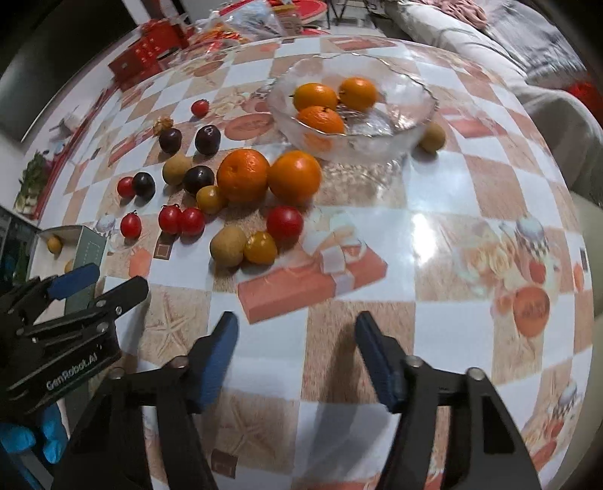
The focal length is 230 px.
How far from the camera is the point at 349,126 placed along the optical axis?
17.3 cm

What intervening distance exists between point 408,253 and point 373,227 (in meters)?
0.029

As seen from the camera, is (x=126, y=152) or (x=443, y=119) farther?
(x=126, y=152)

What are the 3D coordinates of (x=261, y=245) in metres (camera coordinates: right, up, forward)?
(-0.021, 0.007, 0.137)

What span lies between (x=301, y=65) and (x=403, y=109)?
99 millimetres

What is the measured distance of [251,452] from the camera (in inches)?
4.37

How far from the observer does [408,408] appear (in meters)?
0.052

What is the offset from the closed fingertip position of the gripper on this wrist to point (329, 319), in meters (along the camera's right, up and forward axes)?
(0.018, 0.000, 0.003)

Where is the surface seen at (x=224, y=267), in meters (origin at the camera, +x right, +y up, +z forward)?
(-0.049, -0.007, 0.154)

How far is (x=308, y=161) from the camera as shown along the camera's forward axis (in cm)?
13.5

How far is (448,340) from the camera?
0.116m

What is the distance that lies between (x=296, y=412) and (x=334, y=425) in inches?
0.97

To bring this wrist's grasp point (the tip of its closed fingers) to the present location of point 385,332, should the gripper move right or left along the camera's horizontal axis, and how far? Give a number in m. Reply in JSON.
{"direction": "right", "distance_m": 0.052}

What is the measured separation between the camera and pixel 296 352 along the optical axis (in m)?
0.129

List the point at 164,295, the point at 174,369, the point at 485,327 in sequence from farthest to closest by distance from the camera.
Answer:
1. the point at 164,295
2. the point at 485,327
3. the point at 174,369

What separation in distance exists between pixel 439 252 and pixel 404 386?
10.3cm

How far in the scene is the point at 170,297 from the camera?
0.502 ft

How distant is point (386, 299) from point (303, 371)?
65 mm

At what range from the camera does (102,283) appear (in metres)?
0.170

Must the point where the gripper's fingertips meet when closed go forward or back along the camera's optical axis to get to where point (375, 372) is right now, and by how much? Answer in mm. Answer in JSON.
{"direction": "back", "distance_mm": 47}

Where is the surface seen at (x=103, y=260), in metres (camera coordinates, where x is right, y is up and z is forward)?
(-0.199, -0.003, 0.178)

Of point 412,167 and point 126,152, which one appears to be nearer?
point 412,167

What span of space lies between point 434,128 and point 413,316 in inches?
5.66

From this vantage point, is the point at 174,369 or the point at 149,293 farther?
the point at 149,293

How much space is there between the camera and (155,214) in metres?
0.181

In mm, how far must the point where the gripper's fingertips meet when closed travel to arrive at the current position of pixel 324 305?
19

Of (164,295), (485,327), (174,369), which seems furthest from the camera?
(164,295)
